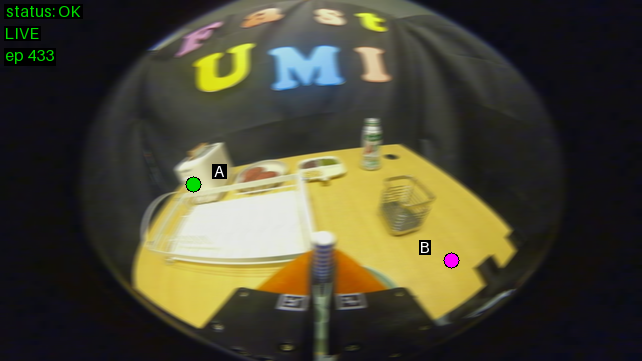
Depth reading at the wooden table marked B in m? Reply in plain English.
The depth at the wooden table marked B is 0.209 metres.
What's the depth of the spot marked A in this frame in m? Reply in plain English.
Relative to the camera, the spot marked A sits at a depth of 0.383 metres.
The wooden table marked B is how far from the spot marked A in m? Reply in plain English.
A string stretched from the spot marked A to the wooden table marked B would measure 0.687 metres.
